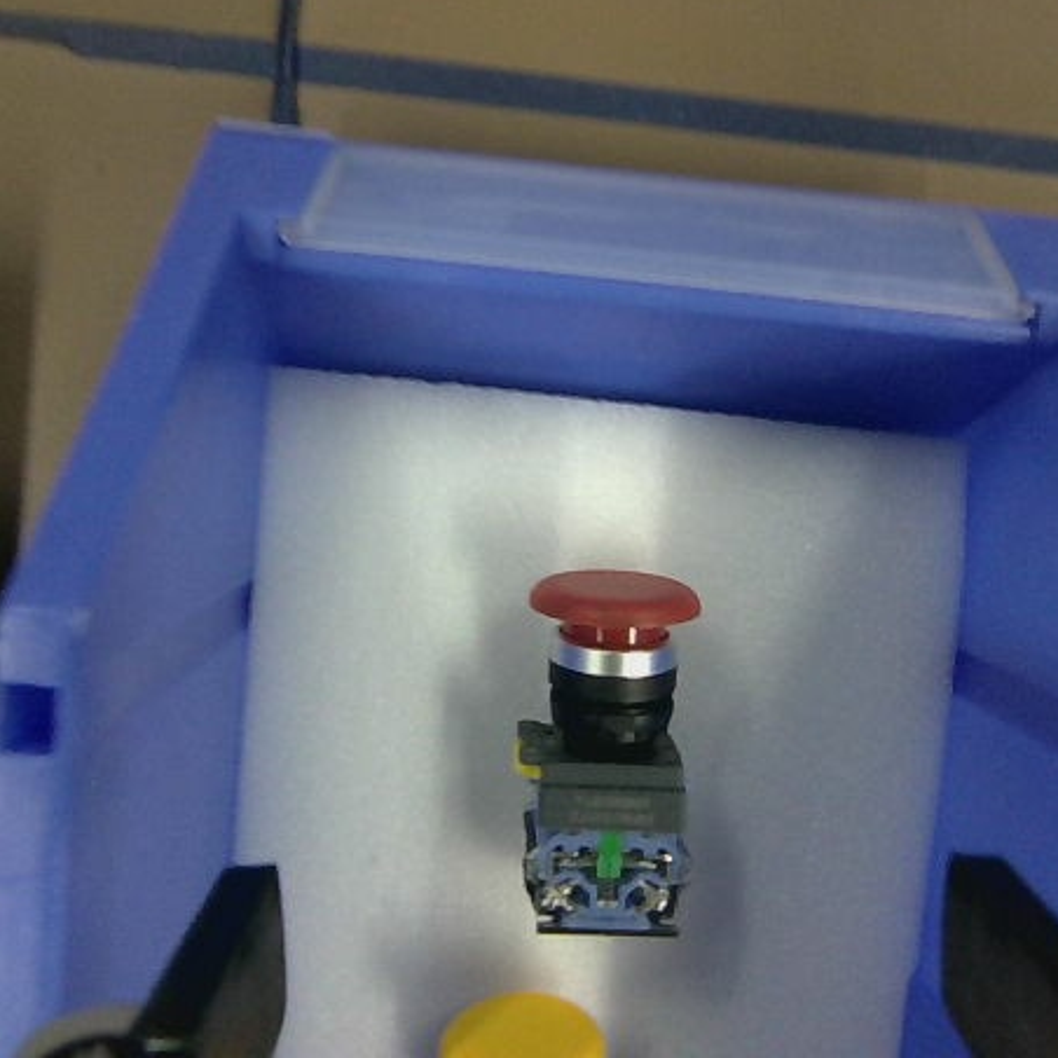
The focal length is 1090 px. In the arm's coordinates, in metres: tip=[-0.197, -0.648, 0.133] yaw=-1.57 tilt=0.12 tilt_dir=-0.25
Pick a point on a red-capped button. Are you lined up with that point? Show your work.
Red-capped button: at (602, 607)
Where the gripper would land: (573, 764)
Gap right in the picture ≈ 0.007 m
Gap up in the picture ≈ 0.034 m
Picture right, in the arm's axes = (cos(yaw), sin(yaw)) = (cos(-1.57), sin(-1.57)) = (0.001, -1.000)
Picture up, in the arm's axes = (-sin(yaw), cos(yaw)) = (1.000, 0.001)
Move = gap right × picture right + gap up × picture up = 0.007 × (0.001, -1.000) + 0.034 × (1.000, 0.001) = (0.034, -0.007) m
Target = tip + move = (-0.197, -0.648) + (0.034, -0.007) = (-0.163, -0.655) m
Length of the move = √(0.034² + (-0.007)²) = 0.035 m
Lined up (within 0.02 m)? 0.035 ≥ 0.02, so no
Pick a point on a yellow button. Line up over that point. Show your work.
Yellow button: at (525, 1024)
Where the gripper would land: (573, 764)
Gap right in the picture ≈ -0.012 m
Gap up in the picture ≈ -0.068 m
Picture right, in the arm's axes = (cos(yaw), sin(yaw)) = (cos(-1.57), sin(-1.57)) = (0.001, -1.000)
Picture up, in the arm's axes = (-sin(yaw), cos(yaw)) = (1.000, 0.001)
Move = gap right × picture right + gap up × picture up = -0.012 × (0.001, -1.000) + (-0.068) × (1.000, 0.001) = (-0.068, 0.012) m
Target = tip + move = (-0.197, -0.648) + (-0.068, 0.012) = (-0.265, -0.636) m
Length of the move = √((-0.068)² + 0.012²) = 0.069 m
Lined up to begin with (within 0.02 m)? 0.069 ≥ 0.02, so no
